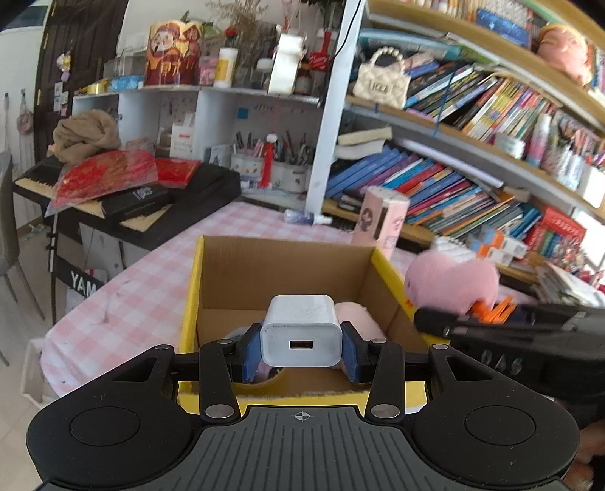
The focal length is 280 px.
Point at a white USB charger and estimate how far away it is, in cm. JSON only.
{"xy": [300, 332], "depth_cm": 12.4}
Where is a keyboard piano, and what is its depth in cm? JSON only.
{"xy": [159, 211], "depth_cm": 57.9}
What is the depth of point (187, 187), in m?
0.648
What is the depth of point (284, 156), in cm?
85.7
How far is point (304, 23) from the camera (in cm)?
65.7
